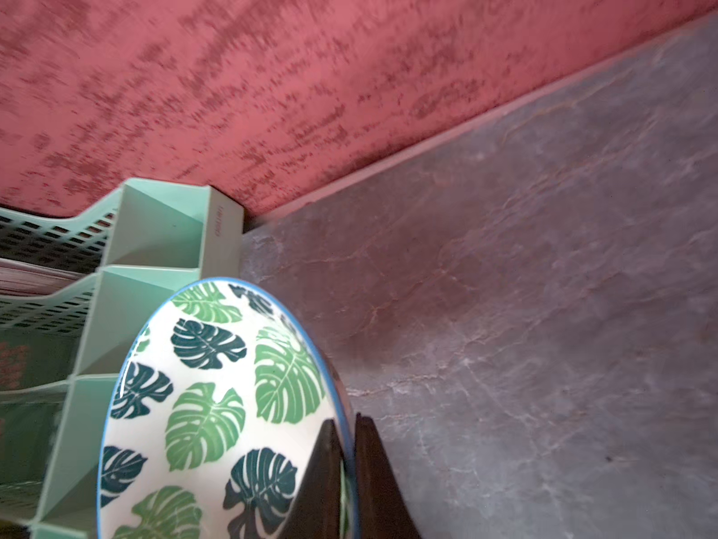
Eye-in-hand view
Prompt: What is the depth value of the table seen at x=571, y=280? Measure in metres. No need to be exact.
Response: Approximately 0.17 m.

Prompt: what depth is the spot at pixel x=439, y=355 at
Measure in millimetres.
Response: Looks like 186 mm.

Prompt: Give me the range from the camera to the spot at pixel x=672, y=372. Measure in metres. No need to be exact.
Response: That's 0.14 m.

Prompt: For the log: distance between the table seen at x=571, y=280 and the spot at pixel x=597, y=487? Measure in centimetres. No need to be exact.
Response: About 9 cm.

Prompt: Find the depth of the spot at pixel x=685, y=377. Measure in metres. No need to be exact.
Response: Depth: 0.14 m.

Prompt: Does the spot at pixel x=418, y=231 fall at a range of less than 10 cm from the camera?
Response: No.

